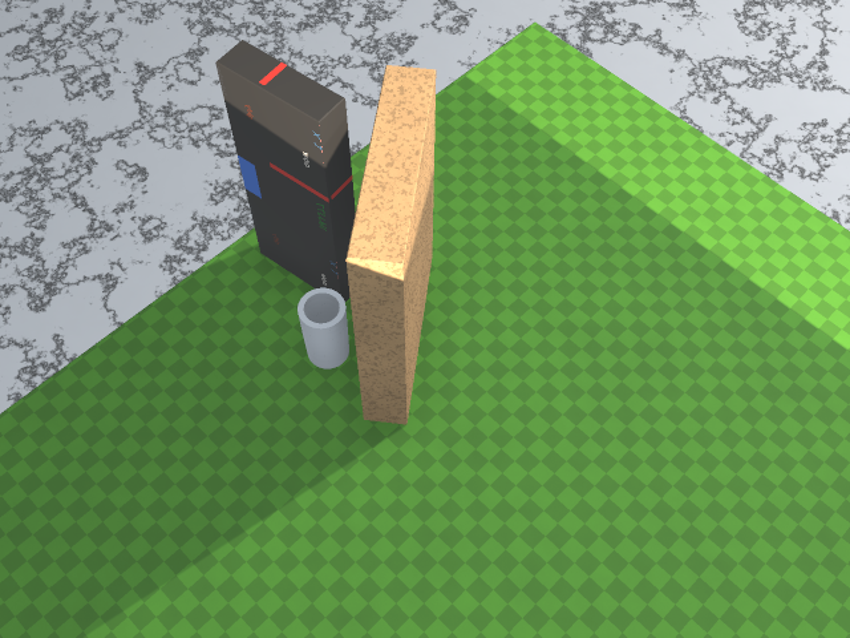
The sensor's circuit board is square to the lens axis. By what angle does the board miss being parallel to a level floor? 31 degrees.
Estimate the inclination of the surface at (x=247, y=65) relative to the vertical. 90 degrees.
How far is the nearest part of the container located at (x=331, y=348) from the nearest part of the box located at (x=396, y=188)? 21 mm.
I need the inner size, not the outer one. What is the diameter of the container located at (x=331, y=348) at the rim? 29 mm.
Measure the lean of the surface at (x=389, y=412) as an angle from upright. 0 degrees.
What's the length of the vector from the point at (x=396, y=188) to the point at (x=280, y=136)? 122 mm.
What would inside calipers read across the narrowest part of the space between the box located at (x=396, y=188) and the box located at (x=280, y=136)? 22 mm.
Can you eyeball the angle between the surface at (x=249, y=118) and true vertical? 0 degrees.
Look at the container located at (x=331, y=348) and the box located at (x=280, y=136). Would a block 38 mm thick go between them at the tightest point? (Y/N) N.
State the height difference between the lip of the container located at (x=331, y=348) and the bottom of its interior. 66 mm.
